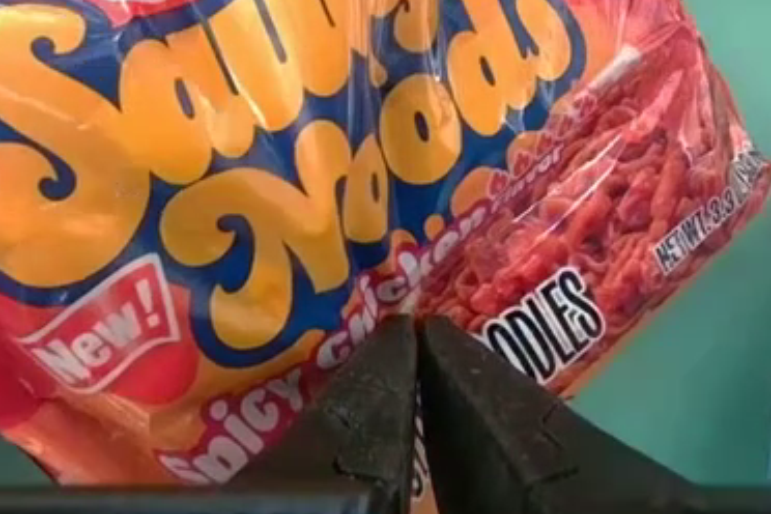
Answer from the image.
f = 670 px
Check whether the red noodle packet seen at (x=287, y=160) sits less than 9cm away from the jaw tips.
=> yes
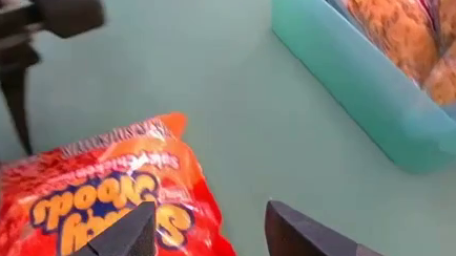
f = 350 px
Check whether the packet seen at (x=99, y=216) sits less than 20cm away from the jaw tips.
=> yes
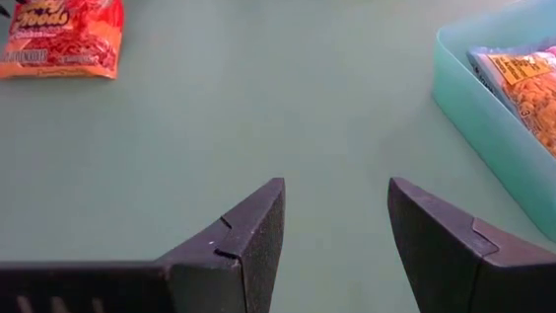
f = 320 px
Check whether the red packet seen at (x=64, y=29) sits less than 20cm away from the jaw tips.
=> no
